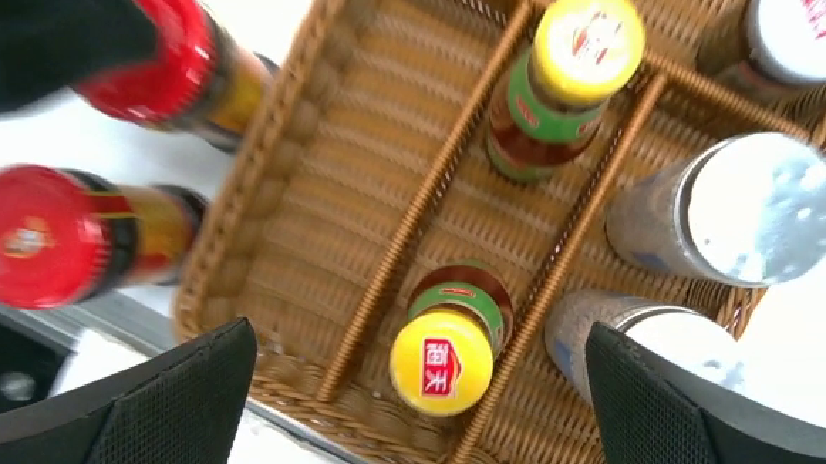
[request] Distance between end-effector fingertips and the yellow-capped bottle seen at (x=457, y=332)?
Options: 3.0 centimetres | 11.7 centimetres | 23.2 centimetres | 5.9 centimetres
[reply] 3.0 centimetres
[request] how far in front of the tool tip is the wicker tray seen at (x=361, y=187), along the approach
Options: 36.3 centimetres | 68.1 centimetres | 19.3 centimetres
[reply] 19.3 centimetres
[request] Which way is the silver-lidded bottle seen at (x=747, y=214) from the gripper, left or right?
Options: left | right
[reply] right
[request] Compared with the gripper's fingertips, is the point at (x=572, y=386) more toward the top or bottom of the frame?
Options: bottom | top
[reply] bottom
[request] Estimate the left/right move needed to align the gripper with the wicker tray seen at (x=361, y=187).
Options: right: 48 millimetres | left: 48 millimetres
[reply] left: 48 millimetres
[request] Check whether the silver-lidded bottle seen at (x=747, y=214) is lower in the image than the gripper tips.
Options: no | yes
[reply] no
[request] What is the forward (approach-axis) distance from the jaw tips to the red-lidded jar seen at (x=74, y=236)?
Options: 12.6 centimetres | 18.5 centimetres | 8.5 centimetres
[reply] 8.5 centimetres
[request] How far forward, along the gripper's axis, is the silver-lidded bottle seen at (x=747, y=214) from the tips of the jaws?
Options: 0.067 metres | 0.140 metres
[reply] 0.067 metres
